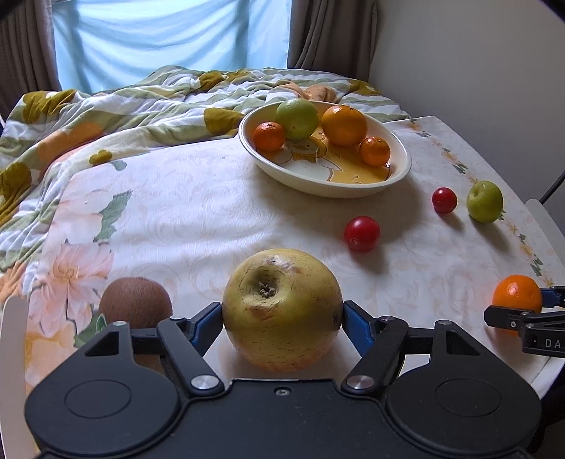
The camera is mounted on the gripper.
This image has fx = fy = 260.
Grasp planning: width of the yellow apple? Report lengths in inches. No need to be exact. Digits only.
2

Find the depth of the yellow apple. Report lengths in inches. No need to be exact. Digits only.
4

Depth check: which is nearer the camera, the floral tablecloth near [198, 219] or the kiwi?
kiwi

